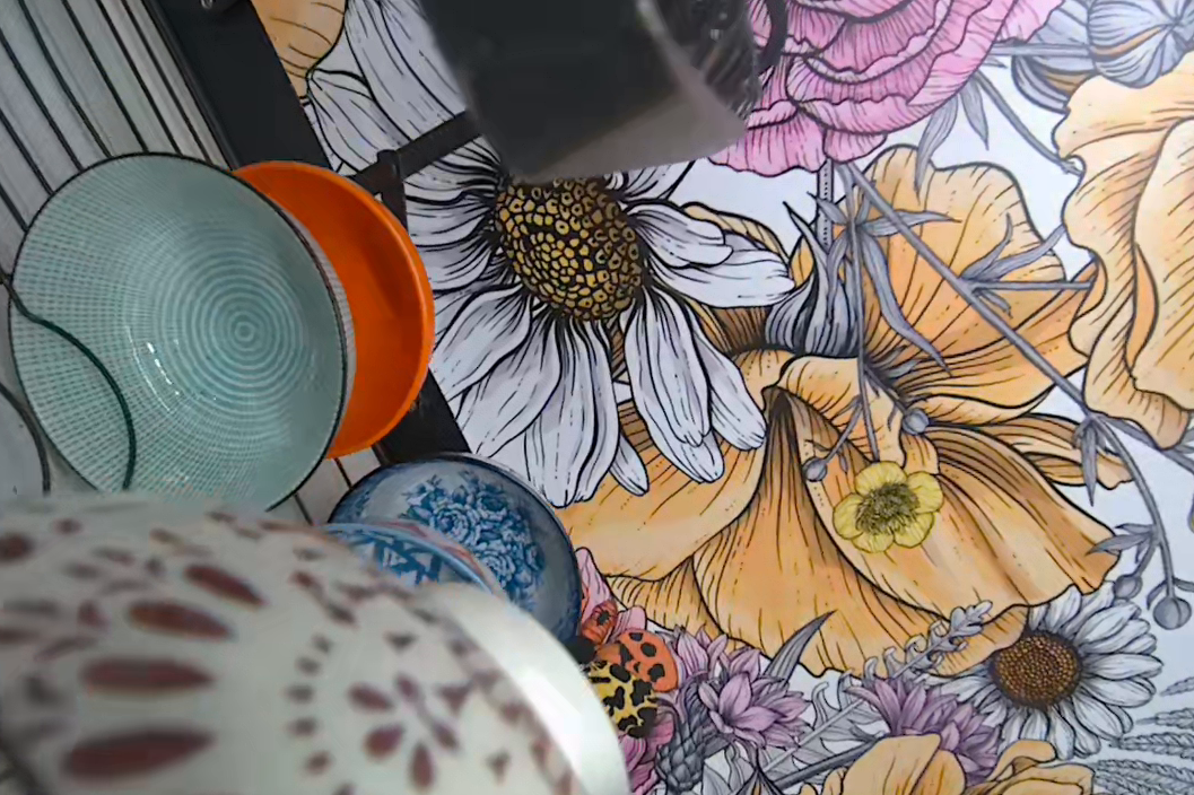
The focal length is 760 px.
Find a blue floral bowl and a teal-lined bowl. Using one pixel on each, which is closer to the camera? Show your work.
Blue floral bowl: pixel (455, 497), depth ~ 36.9 cm
Teal-lined bowl: pixel (162, 261), depth ~ 26.3 cm
Comparison: 26.3 < 36.9
Closer: teal-lined bowl
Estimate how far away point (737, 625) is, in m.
0.526
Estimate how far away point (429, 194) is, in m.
0.474
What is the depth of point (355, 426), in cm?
31.9
